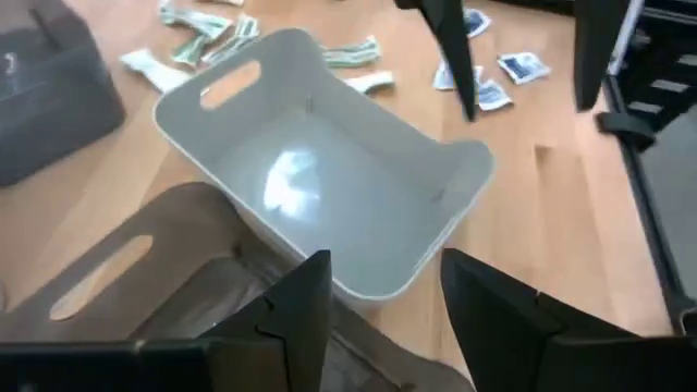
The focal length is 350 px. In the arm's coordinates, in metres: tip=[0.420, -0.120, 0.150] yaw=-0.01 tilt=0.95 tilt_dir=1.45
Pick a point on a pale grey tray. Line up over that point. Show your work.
Pale grey tray: pixel (370, 212)
Where the gripper would land: (334, 352)
Error right in the picture ≈ 0.026 m
Error up in the picture ≈ 0.105 m
Picture right, in the arm's axes = (cos(yaw), sin(yaw)) = (cos(-0.01), sin(-0.01)) = (1.000, -0.010)
Picture up, in the arm's axes = (-sin(yaw), cos(yaw)) = (0.010, 1.000)
Move = error right × picture right + error up × picture up = 0.026 × (1.000, -0.010) + 0.105 × (0.010, 1.000) = (0.027, 0.105) m
New position = tip + move = (0.420, -0.120) + (0.027, 0.105) = (0.447, -0.015) m
Length of the move = √(0.027² + 0.105²) = 0.108 m
Lined up already (within 0.02 m)? 0.108 ≥ 0.02, so no
